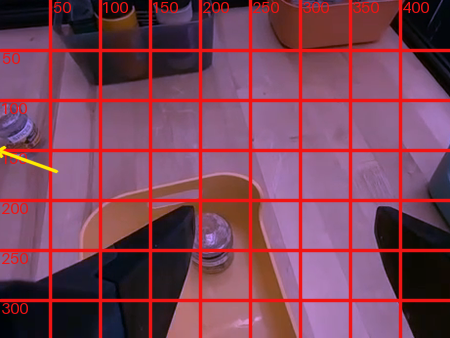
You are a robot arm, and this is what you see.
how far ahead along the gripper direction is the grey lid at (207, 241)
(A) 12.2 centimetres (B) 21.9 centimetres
A
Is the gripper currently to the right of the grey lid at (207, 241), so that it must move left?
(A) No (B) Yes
B
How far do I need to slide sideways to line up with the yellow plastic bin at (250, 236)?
left: 1.6 centimetres
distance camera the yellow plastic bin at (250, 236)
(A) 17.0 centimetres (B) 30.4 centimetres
B
